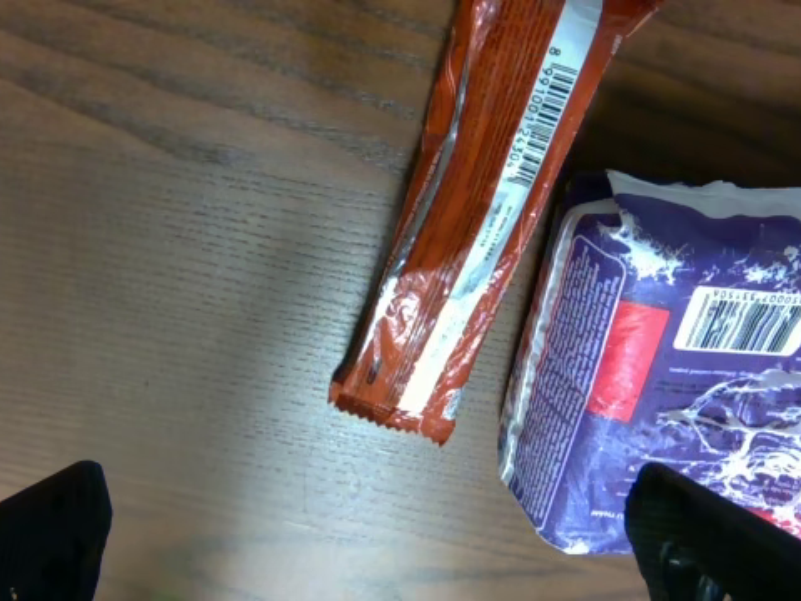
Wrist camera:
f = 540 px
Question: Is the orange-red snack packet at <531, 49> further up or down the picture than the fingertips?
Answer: up

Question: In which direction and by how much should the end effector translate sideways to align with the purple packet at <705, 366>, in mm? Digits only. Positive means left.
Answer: -93

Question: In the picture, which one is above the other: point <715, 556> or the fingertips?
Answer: the fingertips

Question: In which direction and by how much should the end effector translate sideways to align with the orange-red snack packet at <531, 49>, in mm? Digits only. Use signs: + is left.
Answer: -42

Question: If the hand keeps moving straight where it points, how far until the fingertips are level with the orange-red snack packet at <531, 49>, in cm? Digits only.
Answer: 7.9

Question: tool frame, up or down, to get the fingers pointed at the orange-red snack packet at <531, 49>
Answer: up

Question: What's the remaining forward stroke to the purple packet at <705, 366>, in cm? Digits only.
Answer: 5.3

